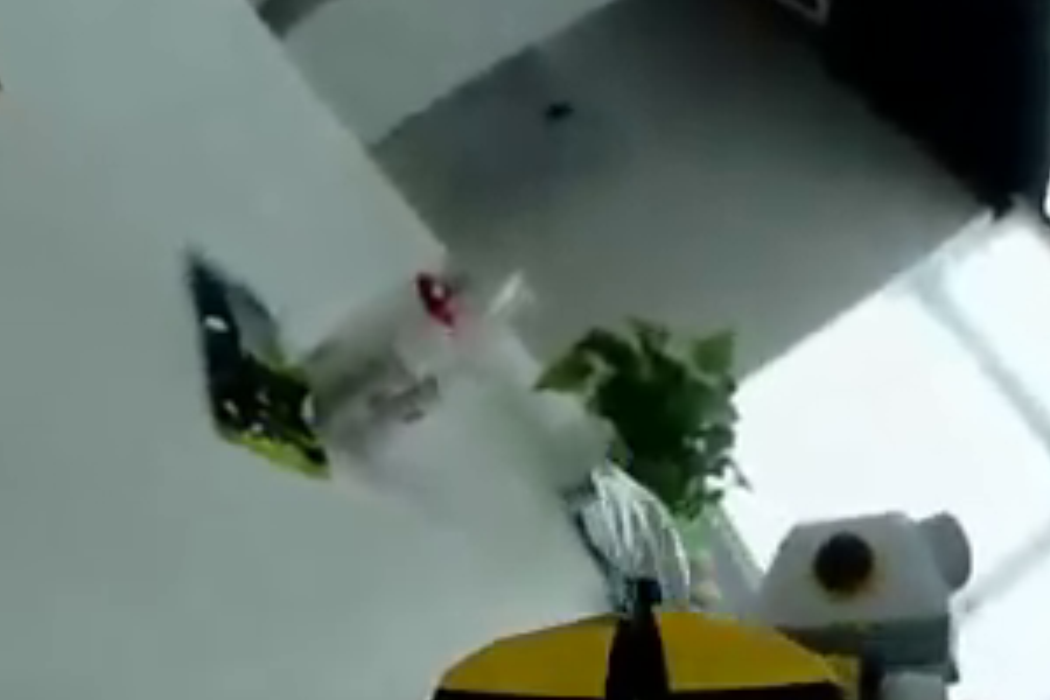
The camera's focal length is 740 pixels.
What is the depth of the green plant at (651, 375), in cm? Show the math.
Actual size ≈ 31.1 cm
Opposite edges: (604, 330), (730, 452)
Apparent size = √((730 − 604)² + (452 − 330)²) = 175 px
Distance from the camera = focal length × actual size / apparent size = 740 × 31.1 / 175 = 131.5 cm
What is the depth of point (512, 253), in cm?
333.6
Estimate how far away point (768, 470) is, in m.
2.59
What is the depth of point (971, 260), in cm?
281.1
